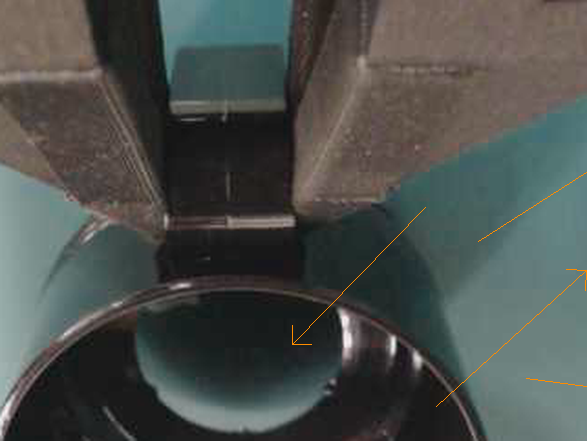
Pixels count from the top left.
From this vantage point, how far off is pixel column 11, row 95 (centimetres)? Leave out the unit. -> 10.1
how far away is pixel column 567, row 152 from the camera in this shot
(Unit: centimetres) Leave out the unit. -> 20.6
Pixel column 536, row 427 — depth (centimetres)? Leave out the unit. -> 22.7
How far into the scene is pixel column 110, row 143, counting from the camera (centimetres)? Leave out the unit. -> 11.6
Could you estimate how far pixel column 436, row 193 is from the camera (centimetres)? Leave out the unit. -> 20.8
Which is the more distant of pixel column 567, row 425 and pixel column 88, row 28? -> pixel column 567, row 425
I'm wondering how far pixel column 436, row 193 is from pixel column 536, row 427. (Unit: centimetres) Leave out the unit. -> 5.4
